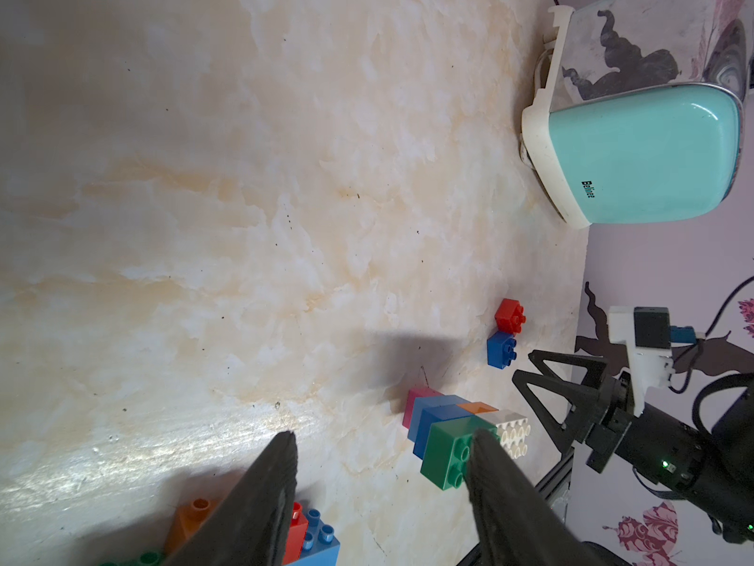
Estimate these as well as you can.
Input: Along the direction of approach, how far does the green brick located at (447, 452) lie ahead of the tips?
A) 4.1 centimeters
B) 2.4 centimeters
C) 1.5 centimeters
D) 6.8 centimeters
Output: D
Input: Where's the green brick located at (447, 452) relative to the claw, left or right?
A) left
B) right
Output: B
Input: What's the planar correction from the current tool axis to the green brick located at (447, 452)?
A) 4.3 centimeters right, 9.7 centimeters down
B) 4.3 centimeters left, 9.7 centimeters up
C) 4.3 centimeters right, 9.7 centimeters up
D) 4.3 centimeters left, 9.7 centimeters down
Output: A
